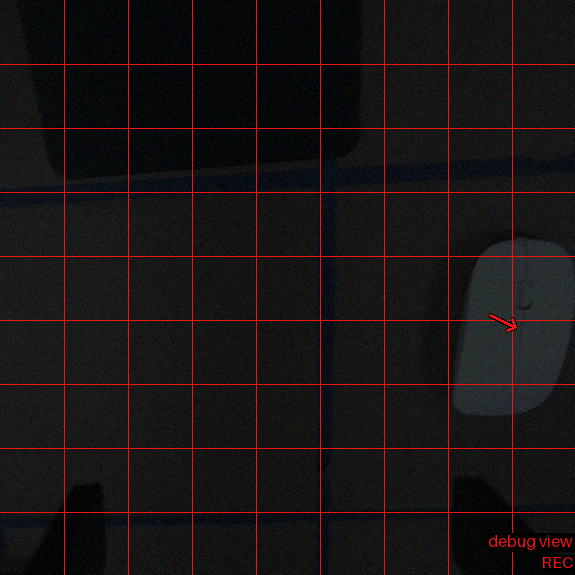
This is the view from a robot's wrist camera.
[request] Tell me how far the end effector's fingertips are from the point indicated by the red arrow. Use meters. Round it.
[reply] Distance from the claw tips to the point indicated by the red arrow is estimated at 0.21 meters.
